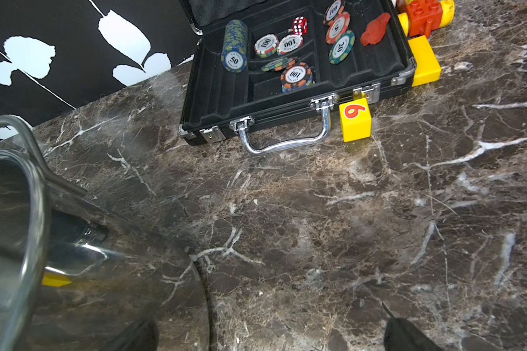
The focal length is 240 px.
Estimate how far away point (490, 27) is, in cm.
26.2
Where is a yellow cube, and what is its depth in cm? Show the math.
Location: (356, 115)
Endpoints: (341, 122), (370, 116)
Span in the image = √((370 - 341)² + (122 - 116)²) = 30 px
Real span ≈ 2.9 cm
Distance = focal length · real span / span in the image = 240 · 2.9 / 30 = 23.2 cm
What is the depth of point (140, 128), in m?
0.41
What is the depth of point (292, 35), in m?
0.34
